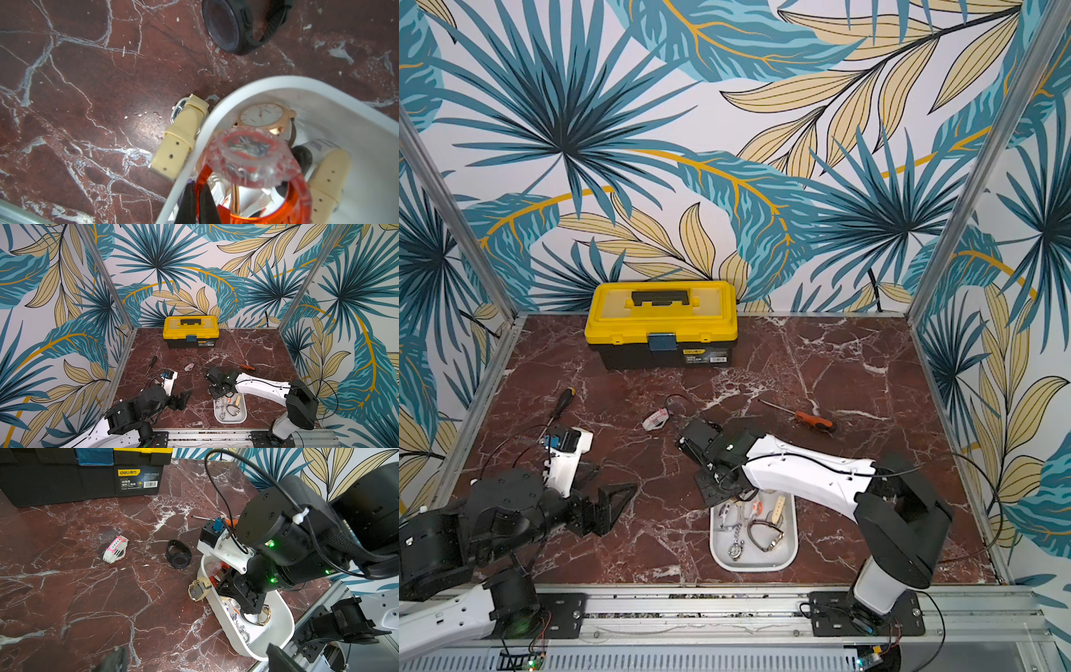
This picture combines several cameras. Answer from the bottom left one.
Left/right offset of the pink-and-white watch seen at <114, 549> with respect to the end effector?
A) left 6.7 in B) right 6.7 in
A) left 6.7 in
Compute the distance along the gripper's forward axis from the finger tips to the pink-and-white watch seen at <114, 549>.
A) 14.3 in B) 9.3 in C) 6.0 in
B) 9.3 in
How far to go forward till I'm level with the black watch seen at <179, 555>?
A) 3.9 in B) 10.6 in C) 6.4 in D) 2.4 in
B) 10.6 in
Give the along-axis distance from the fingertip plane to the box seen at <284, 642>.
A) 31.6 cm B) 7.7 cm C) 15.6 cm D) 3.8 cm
C) 15.6 cm
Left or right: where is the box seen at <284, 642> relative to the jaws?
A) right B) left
A) right
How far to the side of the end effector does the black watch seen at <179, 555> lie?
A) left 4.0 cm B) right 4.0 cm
A) left 4.0 cm
